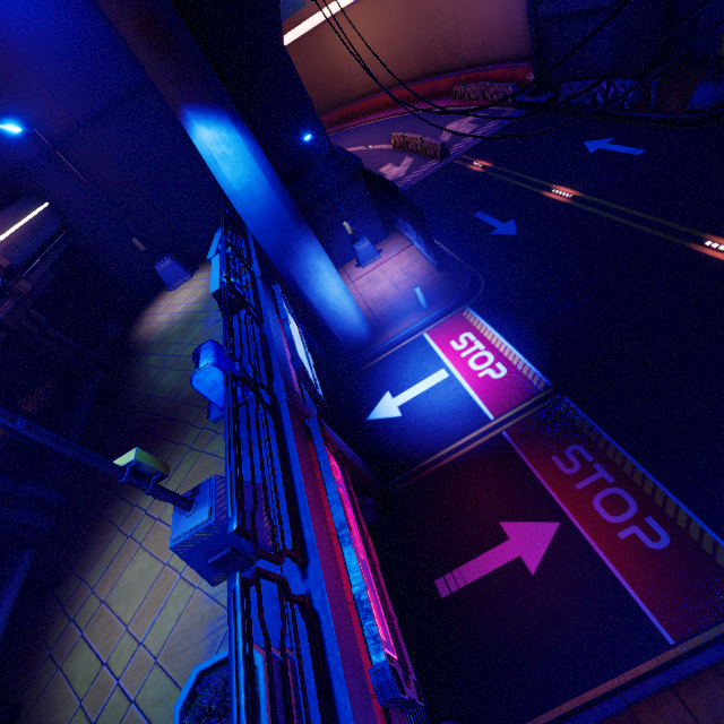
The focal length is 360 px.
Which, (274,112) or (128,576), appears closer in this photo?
(128,576)

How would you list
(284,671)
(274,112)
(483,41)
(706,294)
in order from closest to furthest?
(284,671) → (706,294) → (274,112) → (483,41)

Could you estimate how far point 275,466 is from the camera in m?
5.49

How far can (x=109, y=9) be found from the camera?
29.2 ft

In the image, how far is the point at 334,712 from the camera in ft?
10.8

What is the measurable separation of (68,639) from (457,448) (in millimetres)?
8401

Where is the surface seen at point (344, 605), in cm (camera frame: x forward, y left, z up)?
(419, 20, -282)

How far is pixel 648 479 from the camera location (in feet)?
24.2

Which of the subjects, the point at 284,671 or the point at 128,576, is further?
the point at 128,576

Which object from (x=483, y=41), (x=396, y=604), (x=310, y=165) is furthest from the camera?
(x=483, y=41)

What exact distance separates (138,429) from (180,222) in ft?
30.0

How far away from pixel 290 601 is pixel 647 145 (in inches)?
748

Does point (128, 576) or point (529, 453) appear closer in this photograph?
point (128, 576)

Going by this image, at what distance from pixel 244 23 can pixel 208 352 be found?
12.7 meters

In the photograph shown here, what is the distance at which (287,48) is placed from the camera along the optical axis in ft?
116

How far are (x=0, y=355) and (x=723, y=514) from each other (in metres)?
16.3

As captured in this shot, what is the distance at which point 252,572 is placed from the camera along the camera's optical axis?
11.3 feet

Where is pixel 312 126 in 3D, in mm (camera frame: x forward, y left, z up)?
(14781, 2009, 9631)

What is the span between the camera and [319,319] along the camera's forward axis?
12.5m

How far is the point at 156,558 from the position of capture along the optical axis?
587cm

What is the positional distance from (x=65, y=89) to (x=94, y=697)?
50.3 feet

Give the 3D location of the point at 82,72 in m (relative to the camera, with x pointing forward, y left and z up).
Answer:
(11.39, 8.81, 9.09)

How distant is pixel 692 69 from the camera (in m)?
15.5
